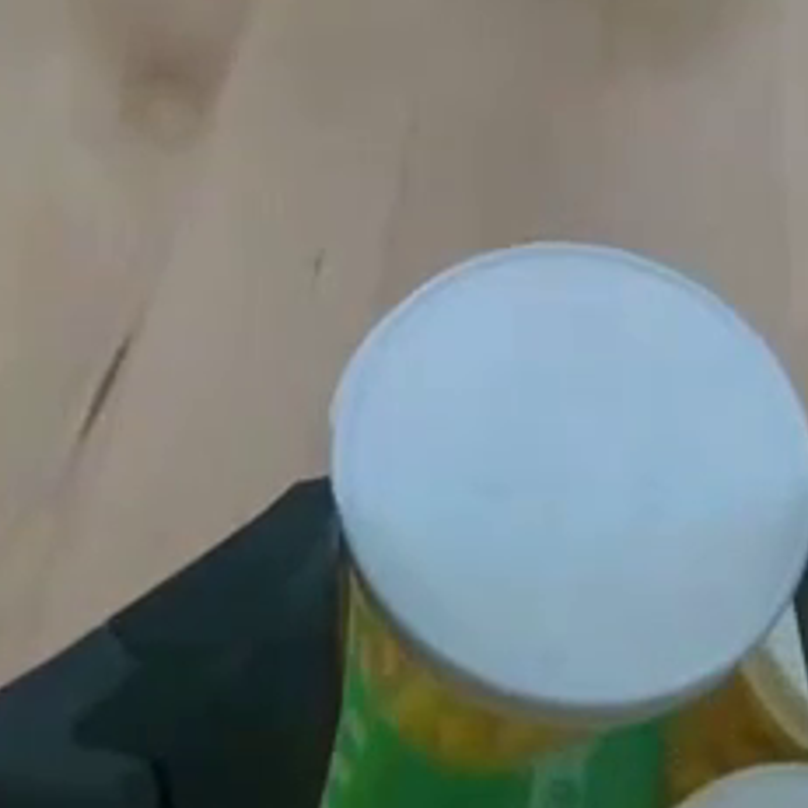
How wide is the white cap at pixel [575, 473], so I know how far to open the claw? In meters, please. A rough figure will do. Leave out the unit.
0.04

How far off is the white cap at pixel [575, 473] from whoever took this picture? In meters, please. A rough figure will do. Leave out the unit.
0.10

